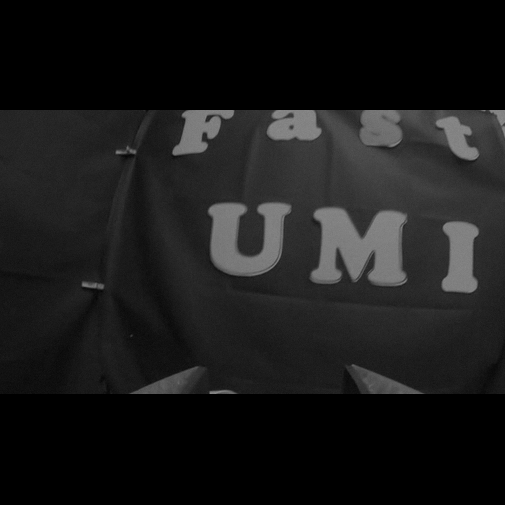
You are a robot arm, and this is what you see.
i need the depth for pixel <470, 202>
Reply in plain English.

The depth is 84.3 cm.

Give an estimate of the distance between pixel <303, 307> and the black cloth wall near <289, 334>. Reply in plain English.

The distance is about 10.7 cm.

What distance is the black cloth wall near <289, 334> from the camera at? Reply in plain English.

Estimated at 84.4 cm.

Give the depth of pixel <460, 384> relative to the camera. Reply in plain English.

Roughly 67.1 cm from the viewpoint.

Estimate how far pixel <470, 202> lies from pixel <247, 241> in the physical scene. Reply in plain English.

The distance is about 92.1 cm.

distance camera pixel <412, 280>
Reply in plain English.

Looks like 81.0 cm.

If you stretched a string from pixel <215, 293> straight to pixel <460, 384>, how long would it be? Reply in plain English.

About 98.4 cm apart.

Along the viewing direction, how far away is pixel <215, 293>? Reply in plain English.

Roughly 93.1 cm from the viewpoint.

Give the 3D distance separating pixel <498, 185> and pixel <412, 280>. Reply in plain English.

They're about 72.2 cm apart.

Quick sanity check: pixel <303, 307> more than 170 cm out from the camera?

No.

